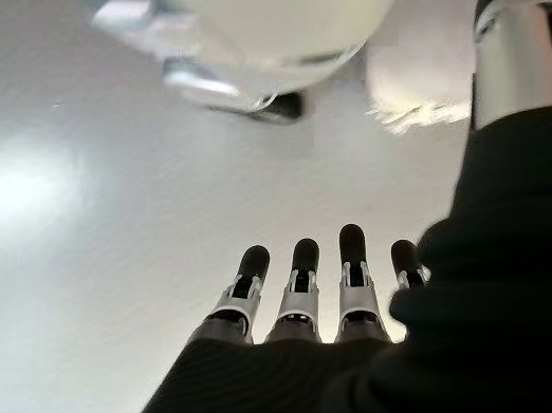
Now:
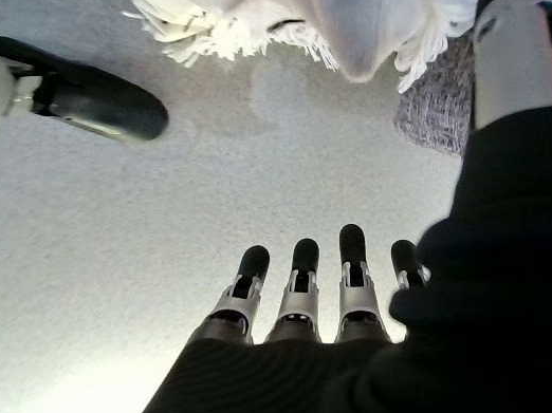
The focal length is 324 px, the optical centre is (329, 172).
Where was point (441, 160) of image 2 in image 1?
out of view
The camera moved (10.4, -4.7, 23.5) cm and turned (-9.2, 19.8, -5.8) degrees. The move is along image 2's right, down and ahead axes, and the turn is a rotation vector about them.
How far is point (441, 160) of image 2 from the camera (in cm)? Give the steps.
Match in image 1: out of view, so can't triangulate
Depth ≈ 54.4 cm
